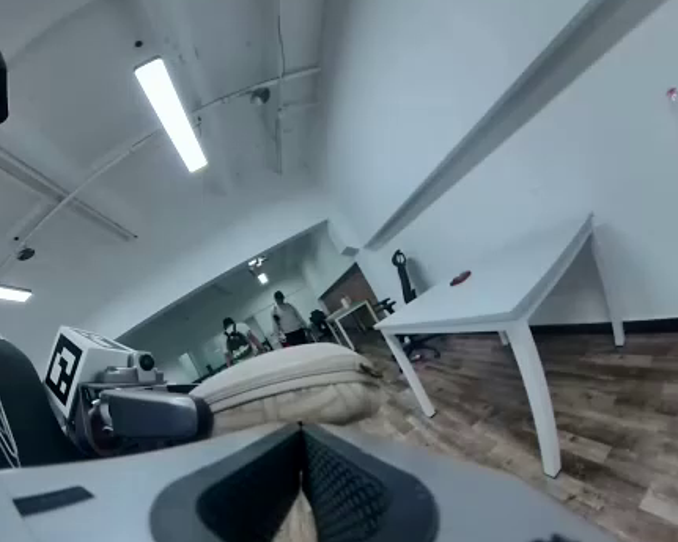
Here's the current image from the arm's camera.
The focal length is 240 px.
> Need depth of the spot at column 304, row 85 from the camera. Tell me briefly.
From the lens, the spot at column 304, row 85 is about 2.134 m away.
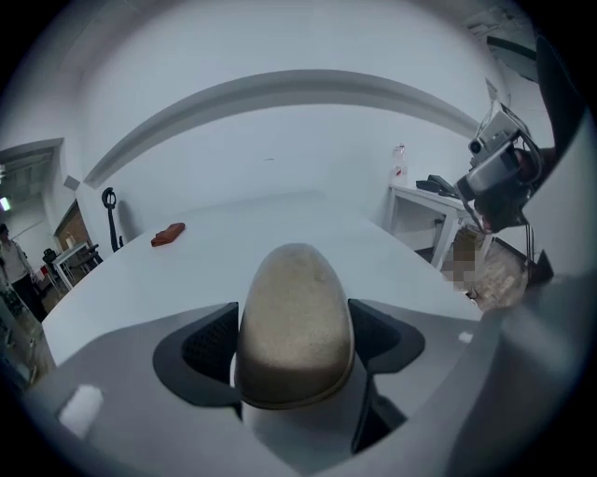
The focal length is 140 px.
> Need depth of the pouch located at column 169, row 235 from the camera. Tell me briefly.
From the lens, the pouch located at column 169, row 235 is about 0.362 m away.
